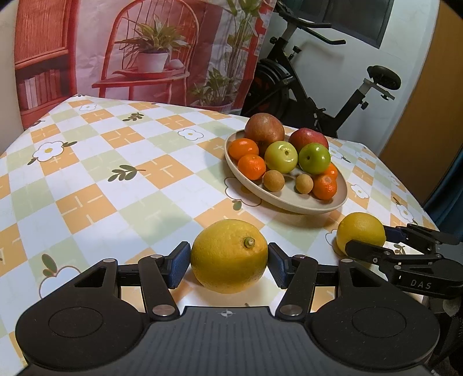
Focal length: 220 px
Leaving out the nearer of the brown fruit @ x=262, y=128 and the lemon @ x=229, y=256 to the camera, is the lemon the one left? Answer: No
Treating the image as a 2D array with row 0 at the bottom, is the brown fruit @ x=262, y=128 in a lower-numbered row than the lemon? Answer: No
